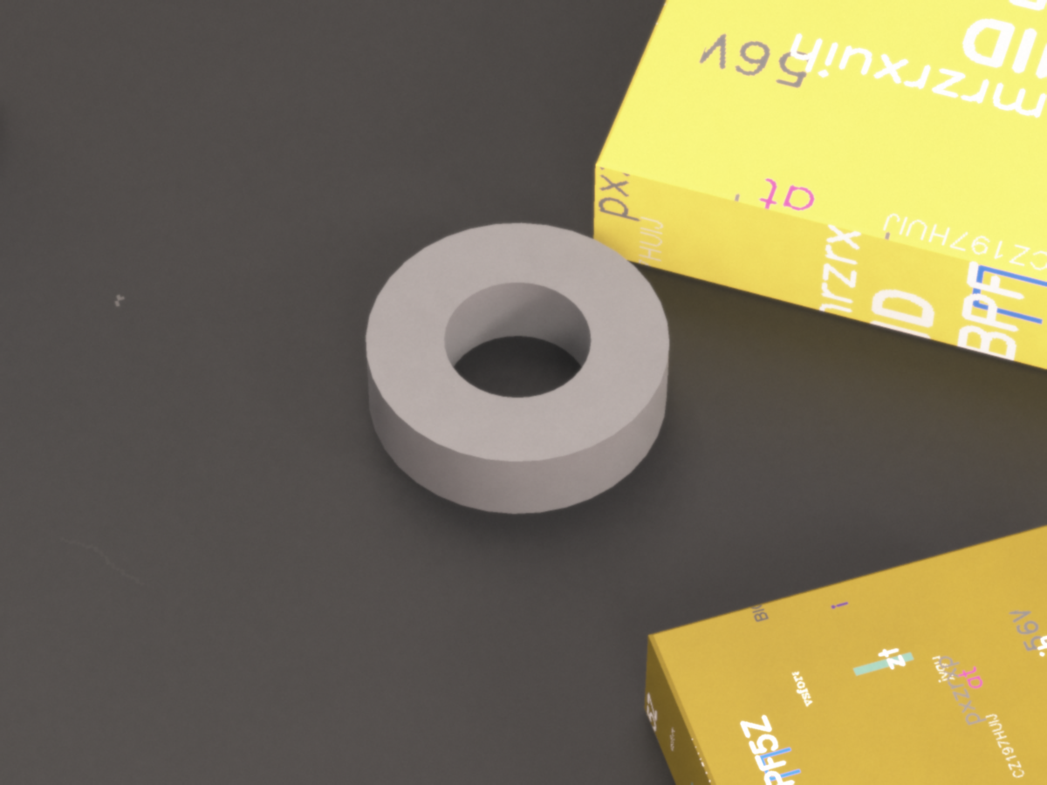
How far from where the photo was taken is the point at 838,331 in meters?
0.855

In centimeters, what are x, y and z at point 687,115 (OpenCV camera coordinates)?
(3.7, -6.2, 85.2)

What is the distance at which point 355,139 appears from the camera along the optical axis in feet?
2.916

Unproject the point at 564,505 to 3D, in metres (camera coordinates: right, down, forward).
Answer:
(0.009, 0.024, 0.824)

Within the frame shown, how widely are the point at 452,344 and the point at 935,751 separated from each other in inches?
6.08

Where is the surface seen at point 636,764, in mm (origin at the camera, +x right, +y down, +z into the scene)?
(23, 77, 785)

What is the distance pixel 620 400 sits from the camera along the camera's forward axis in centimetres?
81.9

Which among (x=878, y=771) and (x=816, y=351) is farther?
(x=816, y=351)

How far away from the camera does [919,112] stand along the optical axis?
852 mm

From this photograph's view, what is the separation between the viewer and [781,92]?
85.6 centimetres

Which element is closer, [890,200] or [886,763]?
[886,763]

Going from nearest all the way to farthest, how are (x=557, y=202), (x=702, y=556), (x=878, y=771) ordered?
(x=878, y=771)
(x=702, y=556)
(x=557, y=202)

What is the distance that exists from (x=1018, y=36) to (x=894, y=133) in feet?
0.137

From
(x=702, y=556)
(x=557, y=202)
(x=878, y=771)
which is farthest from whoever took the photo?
(x=557, y=202)

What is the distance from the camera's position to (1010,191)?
2.750 feet

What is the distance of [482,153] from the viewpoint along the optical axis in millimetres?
886

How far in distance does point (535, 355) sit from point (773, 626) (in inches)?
4.25

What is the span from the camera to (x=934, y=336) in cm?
85.1

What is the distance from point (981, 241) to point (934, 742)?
12.8 centimetres

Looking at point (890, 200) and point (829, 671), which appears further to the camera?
point (890, 200)

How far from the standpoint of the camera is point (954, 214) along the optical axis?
2.737 feet

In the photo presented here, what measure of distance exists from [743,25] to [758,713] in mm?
184

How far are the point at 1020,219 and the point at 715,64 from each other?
0.261 ft
